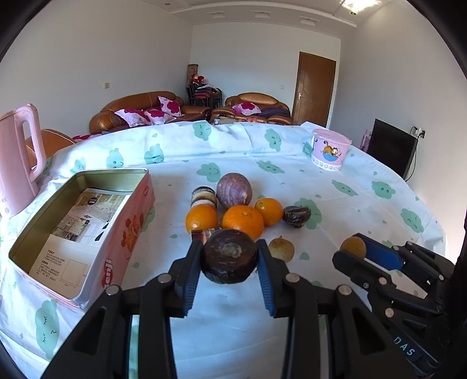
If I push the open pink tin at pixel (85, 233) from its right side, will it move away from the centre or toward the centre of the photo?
Away from the centre.

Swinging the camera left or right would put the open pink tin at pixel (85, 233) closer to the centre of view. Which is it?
Left.

